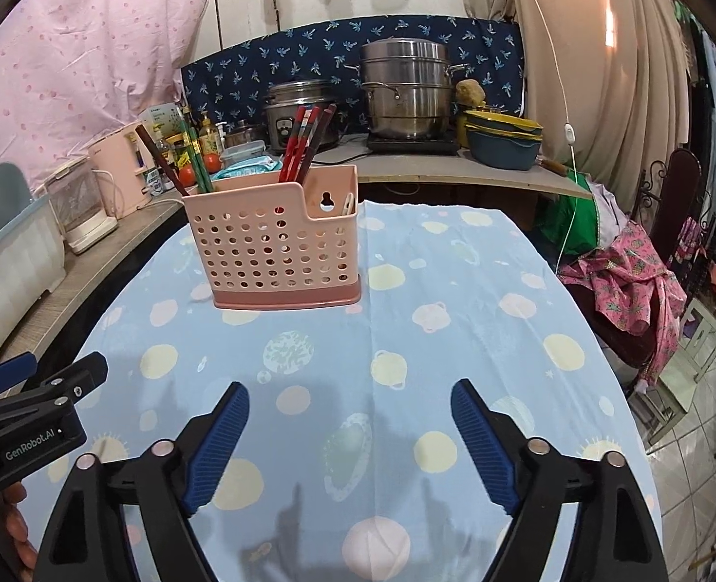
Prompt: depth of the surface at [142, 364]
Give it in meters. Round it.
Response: The surface at [142, 364] has a depth from the camera of 0.28 m.

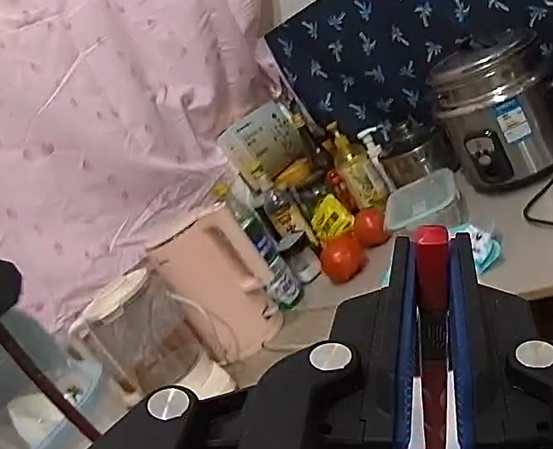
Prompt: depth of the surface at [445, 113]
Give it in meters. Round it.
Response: The surface at [445, 113] has a depth from the camera of 0.92 m.

